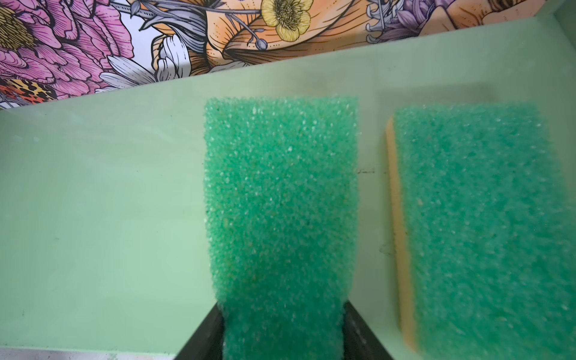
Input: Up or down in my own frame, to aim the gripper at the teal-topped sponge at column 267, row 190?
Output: up
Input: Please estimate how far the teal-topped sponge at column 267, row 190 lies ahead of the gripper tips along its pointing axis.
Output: 0.3 inches
